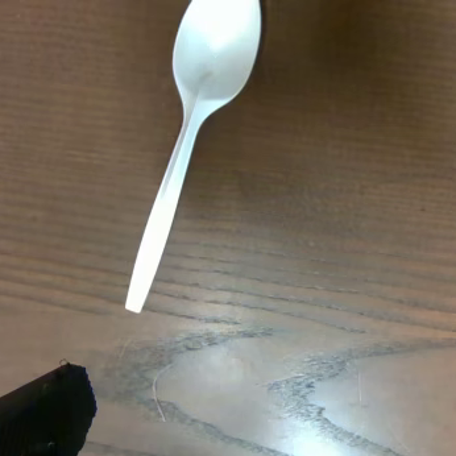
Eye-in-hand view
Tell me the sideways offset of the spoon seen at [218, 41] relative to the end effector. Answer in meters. left by 0.032 meters
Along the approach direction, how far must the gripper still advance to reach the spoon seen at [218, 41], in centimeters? 14.9 centimeters
